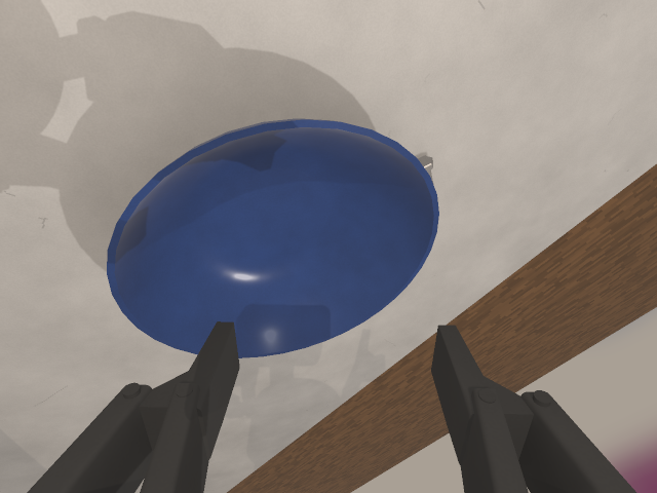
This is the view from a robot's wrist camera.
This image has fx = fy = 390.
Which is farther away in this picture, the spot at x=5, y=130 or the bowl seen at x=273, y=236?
the bowl seen at x=273, y=236
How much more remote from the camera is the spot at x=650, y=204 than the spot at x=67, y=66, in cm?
about 212.5 cm
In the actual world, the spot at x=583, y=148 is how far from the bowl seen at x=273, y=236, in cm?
about 21.8 cm
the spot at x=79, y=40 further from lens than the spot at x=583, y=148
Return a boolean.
false
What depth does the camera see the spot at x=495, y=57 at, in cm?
about 19.6 cm
